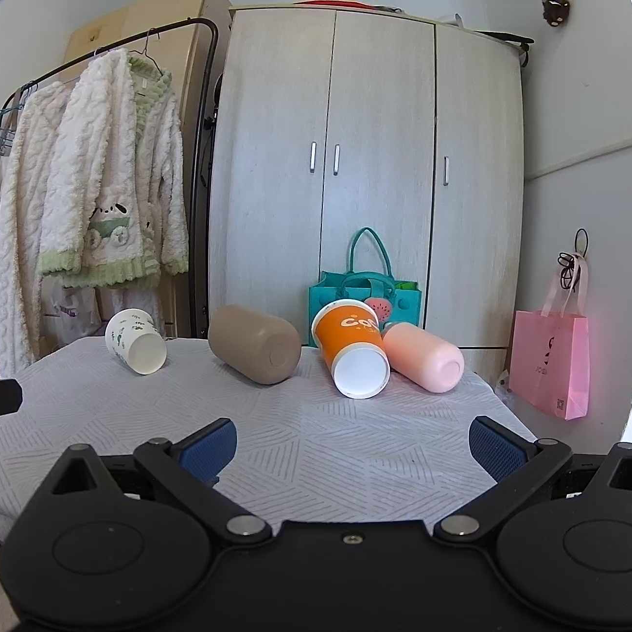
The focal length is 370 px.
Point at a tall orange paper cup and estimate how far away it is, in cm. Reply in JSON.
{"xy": [345, 330], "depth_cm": 40.3}
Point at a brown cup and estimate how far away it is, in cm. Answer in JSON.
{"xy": [262, 345], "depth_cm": 36.5}
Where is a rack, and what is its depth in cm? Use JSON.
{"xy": [197, 237], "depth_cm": 112.9}
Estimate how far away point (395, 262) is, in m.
1.111
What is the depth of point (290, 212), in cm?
103.5
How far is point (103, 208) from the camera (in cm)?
66.0
